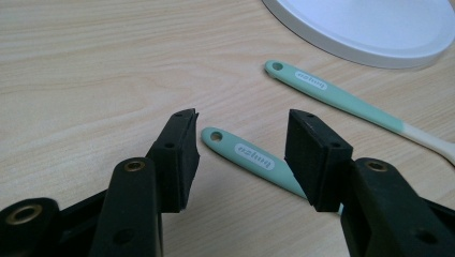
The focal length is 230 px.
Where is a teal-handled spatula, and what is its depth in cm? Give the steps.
Position in the image: (335, 96)
Edges: (358, 117), (366, 101)
Size in the image = √((366 − 358)² + (117 − 101)²) = 18 px
Actual size ≈ 1.3 cm
Distance = focal length × actual size ÷ size in the image = 230 × 1.3 ÷ 18 = 16.6 cm
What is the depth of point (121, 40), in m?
0.169
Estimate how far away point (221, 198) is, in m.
0.126
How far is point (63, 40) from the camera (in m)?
0.161
